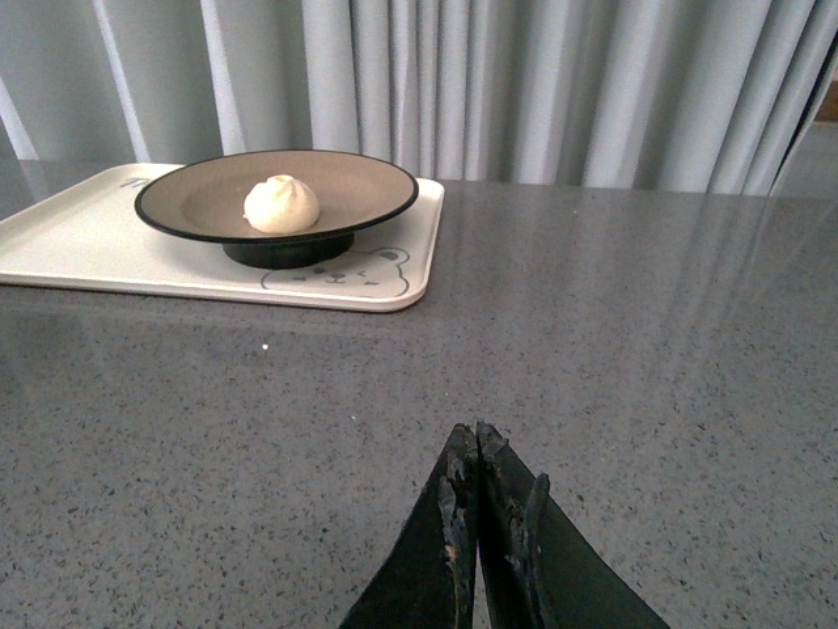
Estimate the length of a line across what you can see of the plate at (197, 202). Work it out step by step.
Actual size ~ 20.0 cm
Edge pixels: (136, 209), (403, 209)
Size in the image = 403 - 136 = 267 px
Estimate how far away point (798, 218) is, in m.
0.540
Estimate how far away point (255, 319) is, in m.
0.358
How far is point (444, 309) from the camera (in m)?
0.375
